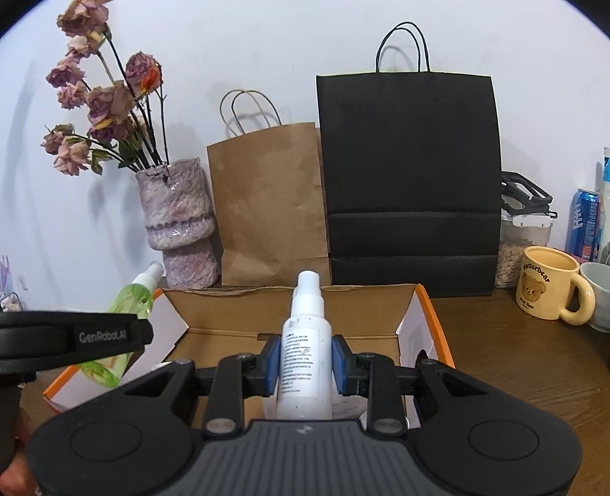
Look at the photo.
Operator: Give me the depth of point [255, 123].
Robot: I'd estimate 453 mm.
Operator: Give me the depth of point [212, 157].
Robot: I'd estimate 459 mm.
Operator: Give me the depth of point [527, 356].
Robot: I'd estimate 239 mm.
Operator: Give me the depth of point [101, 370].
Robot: I'd estimate 127 mm.
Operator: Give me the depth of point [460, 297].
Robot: I'd estimate 381 mm.
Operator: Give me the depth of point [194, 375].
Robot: I'd estimate 86 mm.
